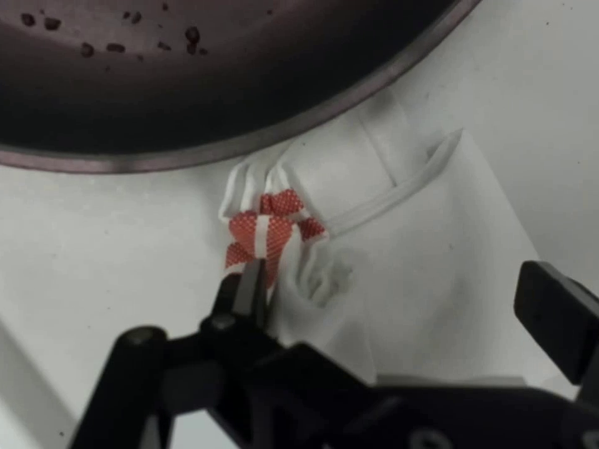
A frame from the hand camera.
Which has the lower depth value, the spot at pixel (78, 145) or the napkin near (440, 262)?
The spot at pixel (78, 145)
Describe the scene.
A white cloth with red patterned parts lies bunched up near black gripper fingers. Behind it is part of a dark, round pan with small dark spots or bits inside.
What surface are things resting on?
They are resting on a plain, whitish flat surface.
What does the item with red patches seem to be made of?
It seems to be made of woven fabric.
